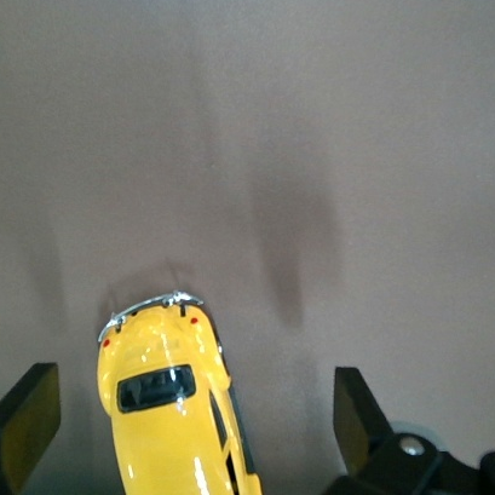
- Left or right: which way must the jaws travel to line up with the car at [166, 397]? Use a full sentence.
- From the hand's current position, the car at [166, 397] is to the left.
